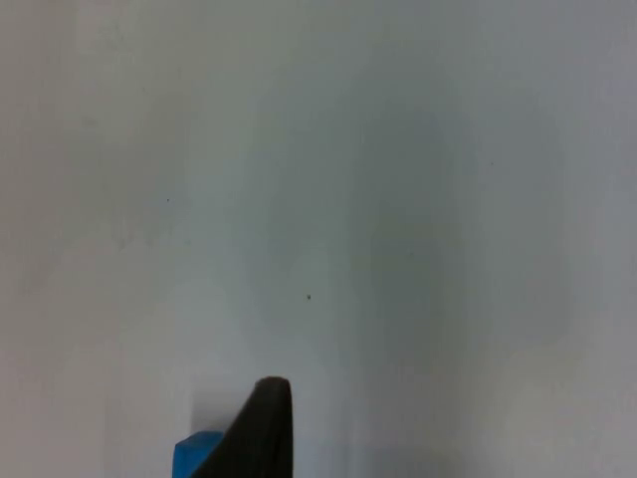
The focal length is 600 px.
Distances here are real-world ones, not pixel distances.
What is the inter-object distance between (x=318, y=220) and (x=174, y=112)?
0.111 m

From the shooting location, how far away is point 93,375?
1.135 ft

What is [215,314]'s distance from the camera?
349 mm

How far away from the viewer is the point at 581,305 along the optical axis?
1.119 feet

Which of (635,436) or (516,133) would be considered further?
(516,133)

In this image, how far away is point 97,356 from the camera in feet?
1.141

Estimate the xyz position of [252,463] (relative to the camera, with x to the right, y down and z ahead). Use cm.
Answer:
(-0.9, 2.9, 8.6)

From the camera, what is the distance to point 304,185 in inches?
14.14

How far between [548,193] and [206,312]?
20.9cm

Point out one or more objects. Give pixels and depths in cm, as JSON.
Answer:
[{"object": "blue block", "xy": [191, 456], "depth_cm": 29.0}]

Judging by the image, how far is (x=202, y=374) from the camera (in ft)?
1.127

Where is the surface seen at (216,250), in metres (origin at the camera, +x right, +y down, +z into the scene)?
(-0.059, -0.003, 0.355)

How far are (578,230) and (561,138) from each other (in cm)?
5.5

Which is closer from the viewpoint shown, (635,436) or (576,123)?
(635,436)

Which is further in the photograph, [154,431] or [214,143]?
[214,143]

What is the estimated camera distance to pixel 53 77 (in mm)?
378

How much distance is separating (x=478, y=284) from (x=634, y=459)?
12.3 centimetres

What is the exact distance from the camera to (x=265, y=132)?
1.200 ft
